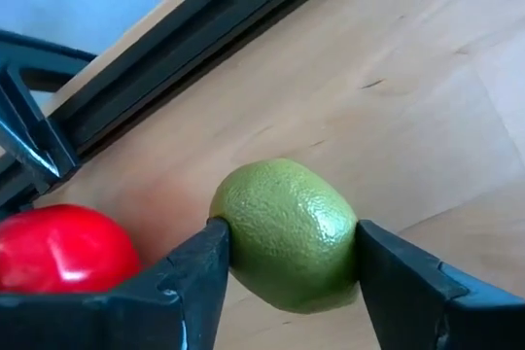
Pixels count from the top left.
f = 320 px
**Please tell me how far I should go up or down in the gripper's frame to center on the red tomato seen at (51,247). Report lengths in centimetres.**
Down: 0.7 cm.

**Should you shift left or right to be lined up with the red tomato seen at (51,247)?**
Left.

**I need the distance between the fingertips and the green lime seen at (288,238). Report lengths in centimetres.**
~1.5 cm.

